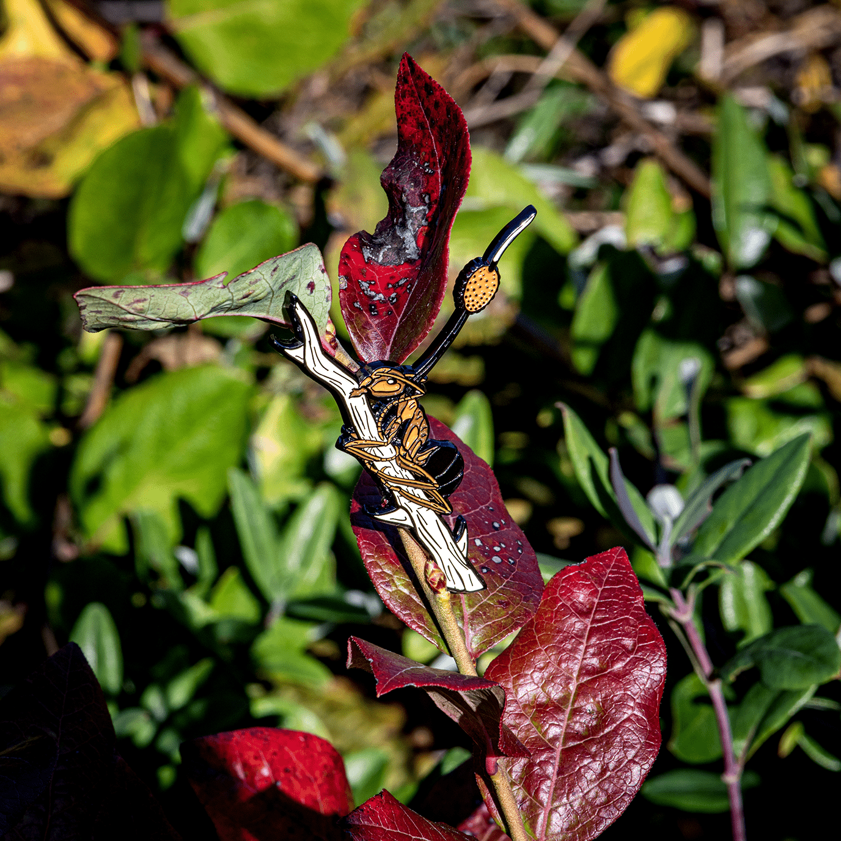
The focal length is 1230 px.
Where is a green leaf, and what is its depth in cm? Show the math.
Location: (213, 296)
Edge pixels: (82, 313), (329, 281)
Size in the image = sqrt((329 - 82)^2 + (313 - 281)^2) = 249 px
Real size ≈ 3.1 cm
Depth = focal length * real size / size in the image = 1230 * 3.1 / 249 = 15.3 cm
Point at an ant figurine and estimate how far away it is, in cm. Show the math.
Location: (406, 420)
Edge pixels: (450, 588), (521, 212)
Size in the image = sqrt((521 - 450)^2 + (588 - 212)^2) = 383 px
Real size ≈ 5.1 cm
Depth = focal length * real size / size in the image = 1230 * 5.1 / 383 = 16.4 cm
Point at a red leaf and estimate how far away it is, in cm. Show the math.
Location: (409, 225)
Edge pixels: (377, 358), (437, 83)
Size in the image = sqrt((437 - 377)^2 + (358 - 83)^2) = 281 px
Real size ≈ 3.8 cm
Depth = focal length * real size / size in the image = 1230 * 3.8 / 281 = 16.6 cm
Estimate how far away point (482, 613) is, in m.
0.184
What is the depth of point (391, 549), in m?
0.184
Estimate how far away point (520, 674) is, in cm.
18.7
